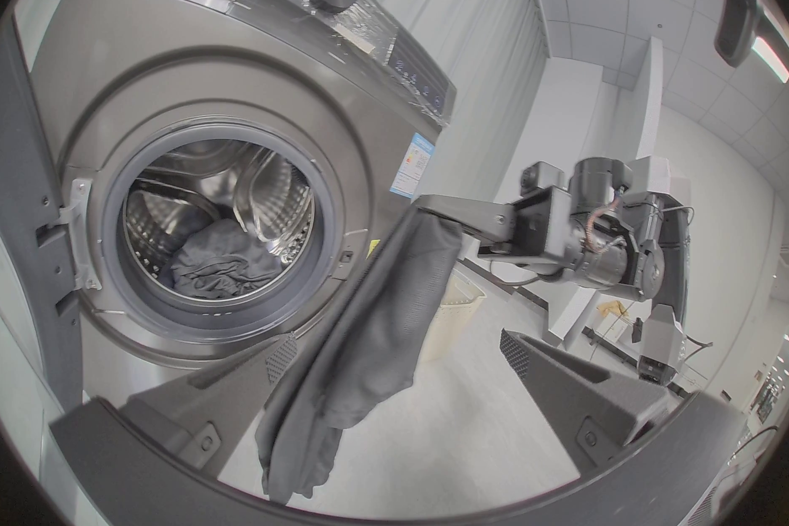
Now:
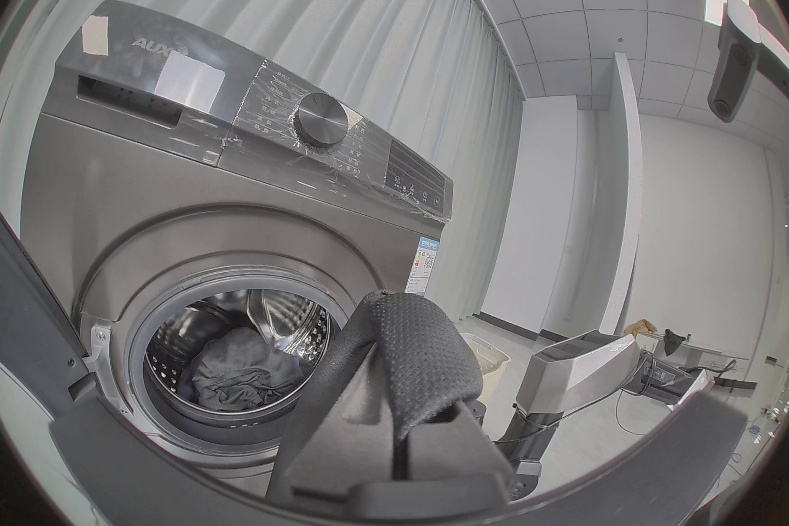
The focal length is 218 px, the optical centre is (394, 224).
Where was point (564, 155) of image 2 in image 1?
[577, 122]
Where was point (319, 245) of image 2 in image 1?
[312, 110]
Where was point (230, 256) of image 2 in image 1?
[222, 105]
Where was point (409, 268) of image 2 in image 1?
[399, 162]
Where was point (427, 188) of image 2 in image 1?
[429, 84]
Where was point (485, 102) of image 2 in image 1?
[507, 47]
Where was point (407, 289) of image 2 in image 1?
[394, 184]
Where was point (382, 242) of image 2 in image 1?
[376, 124]
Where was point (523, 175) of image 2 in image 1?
[532, 132]
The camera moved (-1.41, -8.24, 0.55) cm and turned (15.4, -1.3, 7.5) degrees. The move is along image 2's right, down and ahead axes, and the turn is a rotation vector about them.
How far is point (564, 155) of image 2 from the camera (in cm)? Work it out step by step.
Same point in image 1: (577, 122)
Lens distortion: too large to triangulate
Depth by eye ≈ 204.8 cm
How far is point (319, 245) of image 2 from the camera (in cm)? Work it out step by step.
Same point in image 1: (312, 110)
Lens distortion: too large to triangulate
Depth by eye ≈ 25.9 cm
